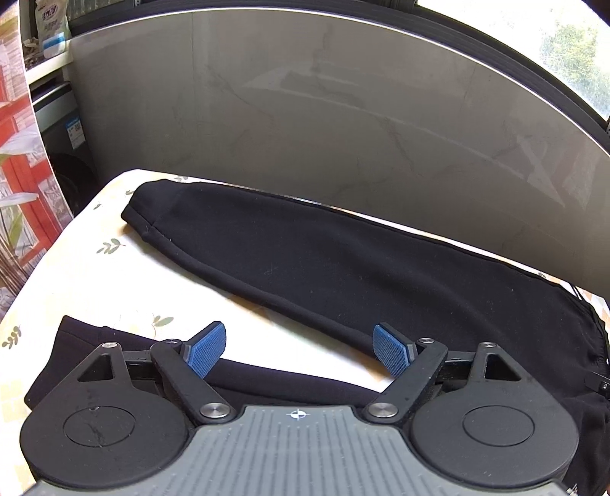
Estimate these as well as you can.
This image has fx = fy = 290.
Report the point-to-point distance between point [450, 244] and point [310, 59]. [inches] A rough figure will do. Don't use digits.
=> Seventeen inches
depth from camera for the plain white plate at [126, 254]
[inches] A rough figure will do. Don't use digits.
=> Plain white plate not found
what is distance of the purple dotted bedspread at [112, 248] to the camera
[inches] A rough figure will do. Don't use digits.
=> Not in the image
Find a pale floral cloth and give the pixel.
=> [84, 275]
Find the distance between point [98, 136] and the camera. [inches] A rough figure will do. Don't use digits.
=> Twenty-eight inches
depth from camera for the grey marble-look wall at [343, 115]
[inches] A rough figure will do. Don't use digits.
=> Twenty-one inches
